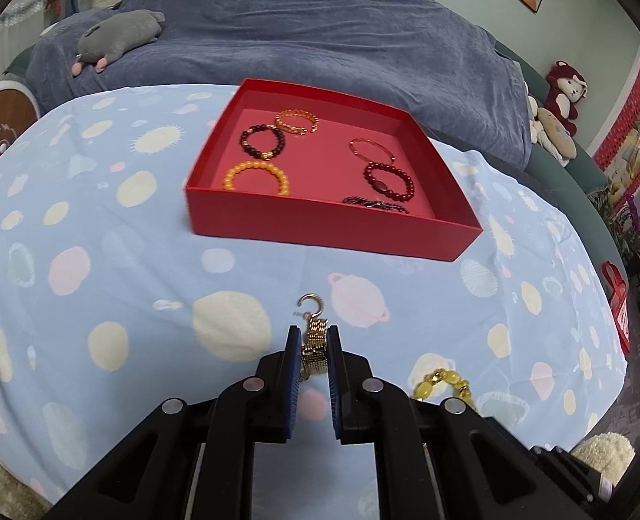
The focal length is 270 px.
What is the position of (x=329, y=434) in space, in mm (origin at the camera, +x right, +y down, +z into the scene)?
(6, 104, 135)

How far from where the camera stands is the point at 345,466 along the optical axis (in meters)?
0.124

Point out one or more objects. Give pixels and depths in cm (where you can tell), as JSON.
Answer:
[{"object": "gold link bracelet", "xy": [314, 350]}, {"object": "red tray", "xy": [329, 231], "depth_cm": 19.7}, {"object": "patterned cloth", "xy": [138, 285], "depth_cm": 15.6}]

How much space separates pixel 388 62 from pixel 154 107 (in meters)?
1.031

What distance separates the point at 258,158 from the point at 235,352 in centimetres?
19.9

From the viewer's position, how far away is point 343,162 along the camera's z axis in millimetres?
296

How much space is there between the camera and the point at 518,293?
0.807 feet

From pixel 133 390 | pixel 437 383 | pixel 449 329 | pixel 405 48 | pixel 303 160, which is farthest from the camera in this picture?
pixel 405 48

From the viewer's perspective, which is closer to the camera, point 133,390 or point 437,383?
point 133,390

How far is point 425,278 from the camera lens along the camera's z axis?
22.2cm

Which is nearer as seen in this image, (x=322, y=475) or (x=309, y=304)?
(x=322, y=475)

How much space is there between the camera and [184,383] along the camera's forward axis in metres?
0.131

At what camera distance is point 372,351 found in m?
0.173

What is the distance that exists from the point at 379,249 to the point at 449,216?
0.317 feet

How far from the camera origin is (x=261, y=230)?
0.632 feet

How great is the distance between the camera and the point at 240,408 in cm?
6.7

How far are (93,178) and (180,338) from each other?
0.701 feet

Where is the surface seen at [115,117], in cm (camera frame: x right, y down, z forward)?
(-31.0, -22.1, 27.4)
